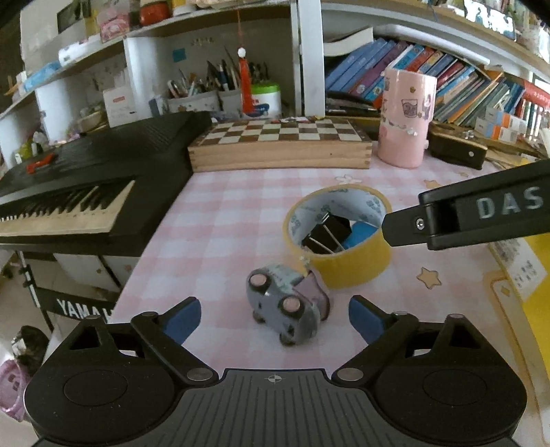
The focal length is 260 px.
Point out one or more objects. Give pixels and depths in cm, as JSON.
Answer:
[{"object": "small grey-blue toy car", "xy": [285, 303], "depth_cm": 15.8}, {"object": "wooden chessboard box", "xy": [280, 148], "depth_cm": 36.9}, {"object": "pink checked desk mat", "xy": [220, 220], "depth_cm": 29.9}, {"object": "pink canister", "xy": [406, 119], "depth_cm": 33.3}, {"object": "black binder clip", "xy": [327, 232], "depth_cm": 22.2}, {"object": "black keyboard", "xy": [86, 179], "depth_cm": 38.2}]

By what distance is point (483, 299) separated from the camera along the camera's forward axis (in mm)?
182

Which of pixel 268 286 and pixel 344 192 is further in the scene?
pixel 344 192

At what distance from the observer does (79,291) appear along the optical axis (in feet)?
3.307

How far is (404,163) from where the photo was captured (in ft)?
1.245

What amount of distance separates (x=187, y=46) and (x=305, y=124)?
535mm

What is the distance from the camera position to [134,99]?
0.528m

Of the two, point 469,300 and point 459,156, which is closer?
point 469,300

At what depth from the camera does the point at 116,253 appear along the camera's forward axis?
296mm

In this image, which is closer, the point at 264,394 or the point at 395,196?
the point at 264,394

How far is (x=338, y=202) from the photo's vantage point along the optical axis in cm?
22.5

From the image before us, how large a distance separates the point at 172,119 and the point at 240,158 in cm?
22.8

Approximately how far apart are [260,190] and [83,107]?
0.876m

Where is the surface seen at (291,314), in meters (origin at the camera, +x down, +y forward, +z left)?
(0.048, 0.154, -0.009)

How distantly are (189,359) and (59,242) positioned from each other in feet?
1.311

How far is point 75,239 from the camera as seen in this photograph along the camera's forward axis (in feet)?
0.967

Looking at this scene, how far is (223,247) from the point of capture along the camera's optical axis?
263 millimetres

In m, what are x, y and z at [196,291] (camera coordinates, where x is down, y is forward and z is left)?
(0.049, 0.221, 0.072)
